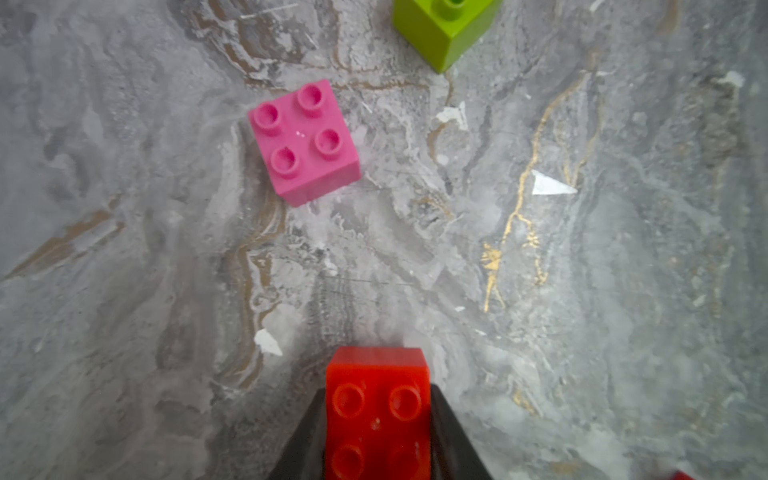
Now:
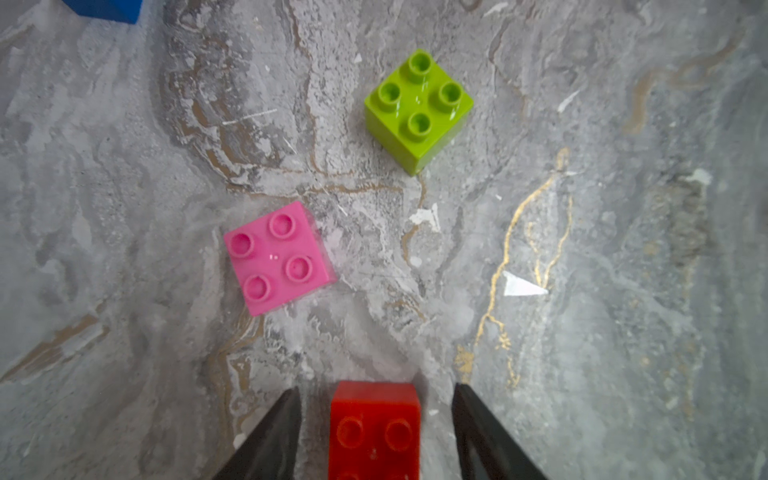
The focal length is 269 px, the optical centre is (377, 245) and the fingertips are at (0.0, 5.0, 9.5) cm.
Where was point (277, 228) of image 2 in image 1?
[305, 100]
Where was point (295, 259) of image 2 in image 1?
[326, 131]
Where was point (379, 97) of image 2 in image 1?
out of view
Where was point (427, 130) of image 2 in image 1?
[461, 3]
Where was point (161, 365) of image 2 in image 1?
[178, 261]
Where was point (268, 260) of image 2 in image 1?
[295, 136]
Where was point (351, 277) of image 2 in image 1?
[375, 175]
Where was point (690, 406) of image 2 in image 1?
[717, 303]
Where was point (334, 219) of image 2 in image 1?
[358, 116]
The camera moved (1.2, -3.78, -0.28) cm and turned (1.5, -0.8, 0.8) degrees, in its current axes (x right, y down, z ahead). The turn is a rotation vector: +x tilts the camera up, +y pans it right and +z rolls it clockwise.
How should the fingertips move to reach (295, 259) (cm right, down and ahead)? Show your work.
Same point in image 1: (326, 131)
Lens distortion: small
Corrected for the turn = (326, 131) rotated by (-1.5, 0.8, -0.8) degrees = (329, 140)
Disparity in y = 140 - 259 = -119 px
Pixels from centre = 140 - 245 = -105 px
Depth = (focal length * move down - pixels from centre * move ahead) / disparity = (269 * (-3.78) - (-105) * (-0.28)) / (-119) = (-1016.82 - 29.4) / (-119) = -1046.22 / (-119) = 8.8 cm
Right of the camera = (x - centre x) * depth / focal length = (295 - 377) * 8.8 / 269 = -2.7 cm
Down from the camera = (y - centre y) * depth / focal length = (259 - 245) * 8.8 / 269 = 0.5 cm
From the fingertips = (right, down, depth) - fingertips = (-2.7, 0.5, 8.8) - (0.0, 5.0, 9.5) = (-2.7, -4.5, -0.7) cm
Between the fingers? no
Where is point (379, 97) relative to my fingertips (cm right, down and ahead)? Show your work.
Same point in image 1: out of view, so can't triangulate
Depth ~ 10.2 cm
Right of the camera ~ 0.1 cm
Down from the camera ~ -5.3 cm
From the fingertips = (right, down, depth) - fingertips = (0.1, -5.3, 10.2) - (0.0, 5.0, 9.5) = (0.1, -10.3, 0.7) cm
Between the fingers? no
